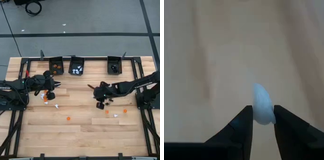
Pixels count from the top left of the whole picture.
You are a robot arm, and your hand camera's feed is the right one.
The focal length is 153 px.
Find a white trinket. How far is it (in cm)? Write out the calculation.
Position in the image: (260, 106)
Opposite edges: (252, 104), (272, 102)
Size in the image = sqrt((272 - 252)**2 + (104 - 102)**2) = 20 px
Actual size ~ 1.5 cm
Depth = focal length * actual size / size in the image = 153 * 1.5 / 20 = 11.5 cm
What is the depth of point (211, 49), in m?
0.201
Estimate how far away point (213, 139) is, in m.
0.061
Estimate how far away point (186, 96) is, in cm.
18.1
